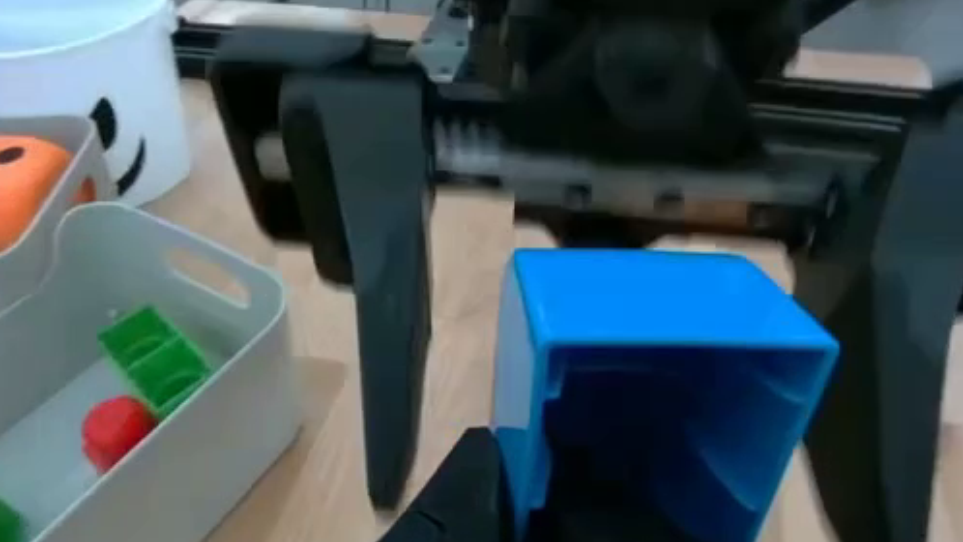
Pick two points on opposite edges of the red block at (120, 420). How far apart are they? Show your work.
Physical size ≈ 3.0 cm
Endpoints: (86, 452), (140, 403)
Size in the image = √((140 − 86)² + (452 − 403)²) = 73 px
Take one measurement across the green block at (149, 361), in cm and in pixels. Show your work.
Physical size ≈ 3.0 cm
Endpoints: (128, 378), (183, 336)
Size in the image = √((183 − 128)² + (378 − 336)²) = 69 px
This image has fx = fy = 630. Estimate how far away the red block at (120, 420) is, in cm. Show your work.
Distance = focal length × physical size ÷ size in the image = 630 × 3.0 ÷ 73 = 25.9 cm
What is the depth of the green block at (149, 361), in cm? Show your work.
Distance = focal length × physical size ÷ size in the image = 630 × 3.0 ÷ 69 = 27.4 cm
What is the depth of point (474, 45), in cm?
52.0
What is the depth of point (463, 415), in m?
0.31
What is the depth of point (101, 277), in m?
0.30
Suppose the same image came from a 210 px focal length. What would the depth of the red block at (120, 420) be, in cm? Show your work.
Distance = focal length × physical size ÷ size in the image = 210 × 3.0 ÷ 73 = 8.6 cm
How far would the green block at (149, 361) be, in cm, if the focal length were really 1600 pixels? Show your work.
Distance = focal length × physical size ÷ size in the image = 1600 × 3.0 ÷ 69 = 69.6 cm
